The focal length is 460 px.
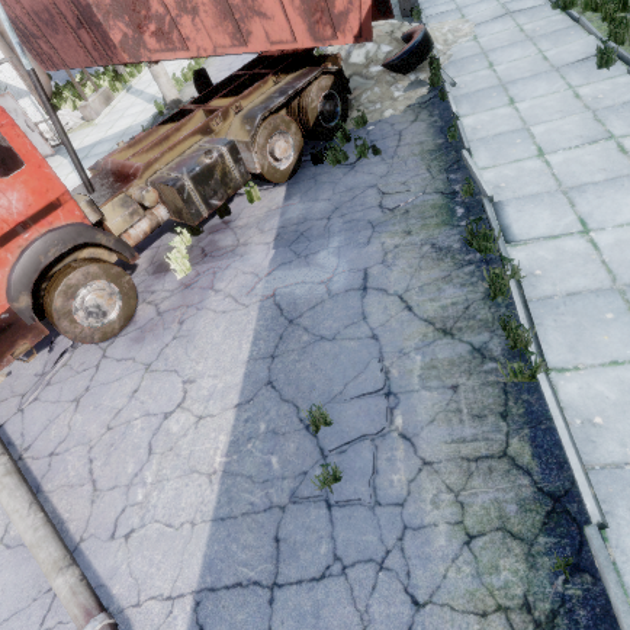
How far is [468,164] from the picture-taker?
745 centimetres

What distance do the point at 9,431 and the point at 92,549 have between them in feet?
8.94

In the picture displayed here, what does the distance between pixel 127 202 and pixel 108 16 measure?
2.60 meters

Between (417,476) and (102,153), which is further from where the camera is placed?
(102,153)

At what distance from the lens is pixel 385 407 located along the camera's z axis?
5.00m

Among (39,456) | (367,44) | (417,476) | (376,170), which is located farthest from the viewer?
(367,44)

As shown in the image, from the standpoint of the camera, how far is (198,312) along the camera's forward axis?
7184 millimetres

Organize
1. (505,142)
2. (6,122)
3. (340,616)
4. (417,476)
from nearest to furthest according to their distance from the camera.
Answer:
1. (340,616)
2. (417,476)
3. (6,122)
4. (505,142)

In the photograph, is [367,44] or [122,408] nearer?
[122,408]

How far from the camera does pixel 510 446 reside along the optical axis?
172 inches

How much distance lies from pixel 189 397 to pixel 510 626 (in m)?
4.13

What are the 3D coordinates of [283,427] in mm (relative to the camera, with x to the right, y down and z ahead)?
(-349, 1239, 5278)

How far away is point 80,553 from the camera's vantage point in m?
5.02

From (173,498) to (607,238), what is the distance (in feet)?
19.3

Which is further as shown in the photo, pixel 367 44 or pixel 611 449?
pixel 367 44

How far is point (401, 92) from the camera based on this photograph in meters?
10.3

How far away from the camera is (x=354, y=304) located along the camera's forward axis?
6.24m

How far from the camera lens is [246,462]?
5129 millimetres

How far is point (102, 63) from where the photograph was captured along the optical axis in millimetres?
6509

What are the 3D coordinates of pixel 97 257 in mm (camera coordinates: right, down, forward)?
(-3358, -907, 7134)

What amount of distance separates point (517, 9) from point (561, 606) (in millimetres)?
13322

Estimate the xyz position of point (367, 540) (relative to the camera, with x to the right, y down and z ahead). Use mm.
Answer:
(465, 1965, 4210)

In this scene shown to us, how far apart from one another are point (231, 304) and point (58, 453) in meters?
2.98
